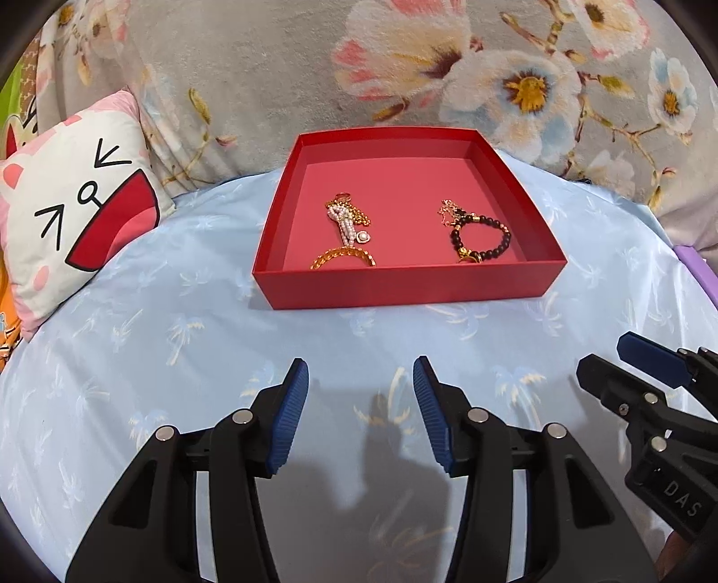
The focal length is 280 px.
[request] how far is the grey floral blanket at pixel (278, 67) from the shallow red tray at pixel (404, 287) in real life
Measure in cm. Digits only.
[reply] 33.8
[request] Please report the distance between the lens and point (485, 415). Measure in cm. Digits only.
[reply] 7.2
[request] Estimate, in the real 3D scene, the distance from point (527, 463) to the pale blue palm-print sheet at pixel (148, 323). Measure in cm. Digits only.
[reply] 29.7
[request] Is the grey floral blanket at pixel (278, 67) less than 10 cm from the camera? Answer yes or no.
[reply] no
[request] I'd like the distance from the camera to the shallow red tray at pixel (404, 287). Measure in cm. Digits only.
[reply] 19.4
[request] distance point (502, 95) and point (485, 415)
Measure in cm. Digits only.
[reply] 38.7
